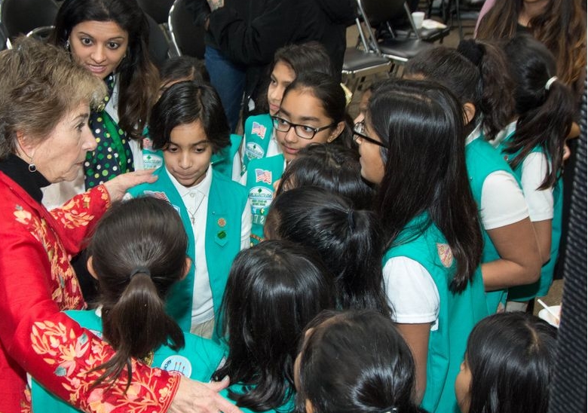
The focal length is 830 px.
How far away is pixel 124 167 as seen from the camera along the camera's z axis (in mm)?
2419

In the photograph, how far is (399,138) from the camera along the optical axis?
1.70 meters

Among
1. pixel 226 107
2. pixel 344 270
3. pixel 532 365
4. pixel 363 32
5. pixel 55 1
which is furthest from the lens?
pixel 363 32

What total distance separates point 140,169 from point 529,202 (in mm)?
1068

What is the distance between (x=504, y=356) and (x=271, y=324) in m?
0.38

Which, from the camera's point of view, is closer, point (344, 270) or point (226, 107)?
point (344, 270)

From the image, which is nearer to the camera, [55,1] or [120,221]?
[120,221]

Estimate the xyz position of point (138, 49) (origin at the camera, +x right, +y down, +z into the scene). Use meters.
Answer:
(-0.47, -0.47, 2.50)

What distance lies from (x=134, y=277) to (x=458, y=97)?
1074 millimetres

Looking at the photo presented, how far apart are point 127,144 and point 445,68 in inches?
37.6

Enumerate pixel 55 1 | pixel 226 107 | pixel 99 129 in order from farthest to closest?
1. pixel 55 1
2. pixel 226 107
3. pixel 99 129

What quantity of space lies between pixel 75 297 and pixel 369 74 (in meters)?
3.56

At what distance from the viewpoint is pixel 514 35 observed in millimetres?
2872

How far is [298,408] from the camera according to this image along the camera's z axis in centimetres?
127

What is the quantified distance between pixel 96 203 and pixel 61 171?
0.37 m

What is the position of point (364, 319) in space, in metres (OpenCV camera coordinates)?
(0.10, 0.17, 1.22)

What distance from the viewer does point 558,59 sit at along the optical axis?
3004mm

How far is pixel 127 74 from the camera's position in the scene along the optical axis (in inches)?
98.2

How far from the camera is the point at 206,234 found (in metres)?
2.19

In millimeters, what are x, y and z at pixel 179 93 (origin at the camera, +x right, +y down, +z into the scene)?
(-306, -304, 2223)

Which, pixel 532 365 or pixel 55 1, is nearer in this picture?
pixel 532 365

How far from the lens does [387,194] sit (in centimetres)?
172

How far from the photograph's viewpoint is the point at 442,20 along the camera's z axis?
6893 mm
